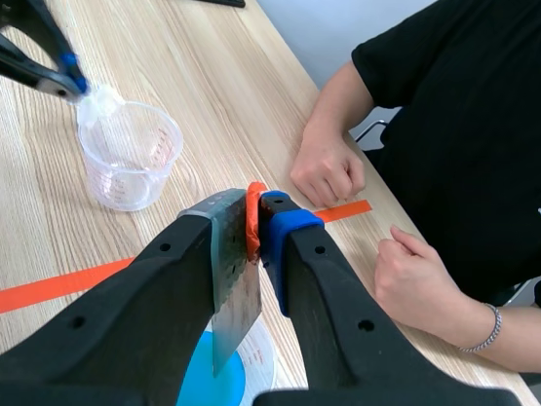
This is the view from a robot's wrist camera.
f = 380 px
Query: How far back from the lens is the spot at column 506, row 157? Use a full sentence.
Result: The image puts the spot at column 506, row 157 at a depth of 0.488 metres.
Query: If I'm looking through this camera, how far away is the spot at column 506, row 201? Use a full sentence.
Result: The camera sees the spot at column 506, row 201 at a depth of 0.500 metres.
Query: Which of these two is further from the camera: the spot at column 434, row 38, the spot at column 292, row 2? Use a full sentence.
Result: Comparing the spot at column 434, row 38 with the spot at column 292, row 2, the object at greater depth is the spot at column 292, row 2.
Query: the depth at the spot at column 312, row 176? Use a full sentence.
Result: The image puts the spot at column 312, row 176 at a depth of 0.498 metres.
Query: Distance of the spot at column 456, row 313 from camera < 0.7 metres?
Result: yes
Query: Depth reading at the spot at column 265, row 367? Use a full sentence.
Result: Along the camera's viewing axis, the spot at column 265, row 367 is 0.305 metres out.
